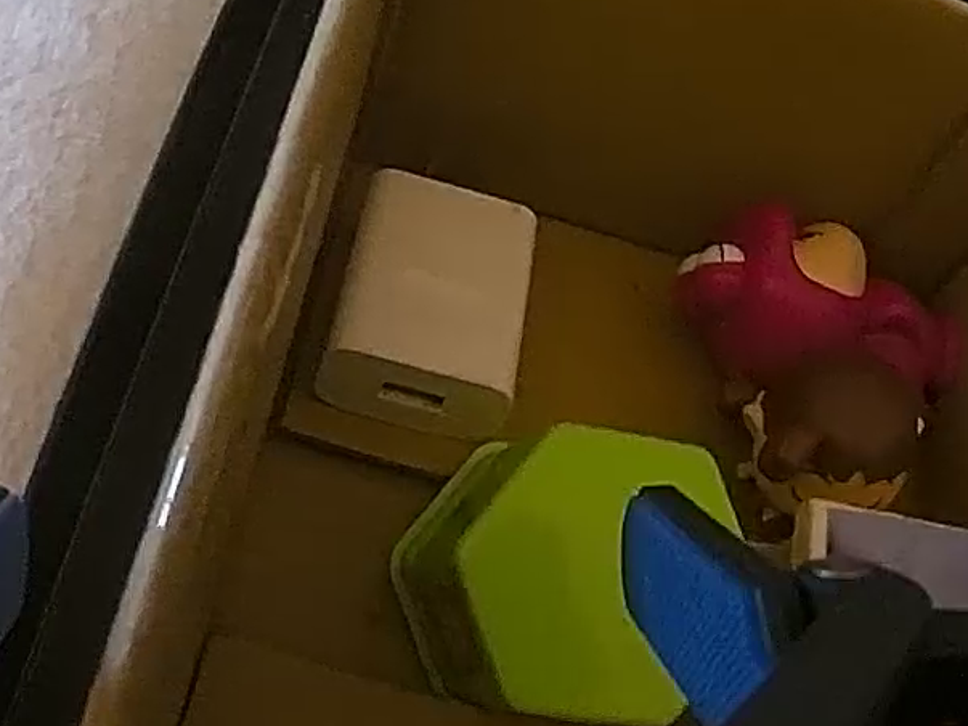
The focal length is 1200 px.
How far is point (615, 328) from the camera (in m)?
0.255
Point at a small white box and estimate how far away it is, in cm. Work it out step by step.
Location: (434, 291)
Edges: (403, 424), (469, 191)
Apparent size = sqrt((469 - 403)^2 + (424 - 191)^2) = 242 px
True size ≈ 5.0 cm
Depth = focal length * true size / apparent size = 1200 * 5.0 / 242 = 24.8 cm
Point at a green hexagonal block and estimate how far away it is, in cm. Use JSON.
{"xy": [504, 574], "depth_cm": 17.5}
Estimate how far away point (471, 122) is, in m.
0.252
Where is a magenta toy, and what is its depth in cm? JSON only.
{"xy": [772, 299], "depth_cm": 22.6}
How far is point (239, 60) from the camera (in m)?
0.279
